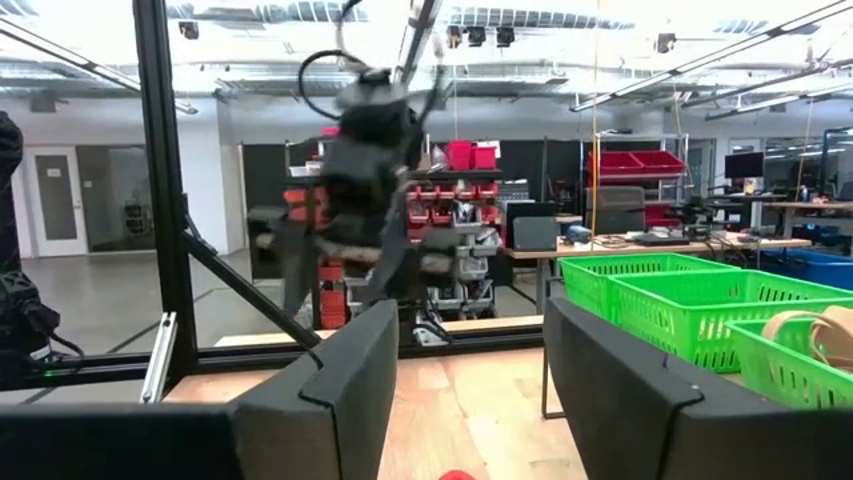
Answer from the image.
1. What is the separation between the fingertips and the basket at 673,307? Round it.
approximately 27cm
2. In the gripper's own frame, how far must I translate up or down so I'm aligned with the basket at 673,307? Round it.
10cm down
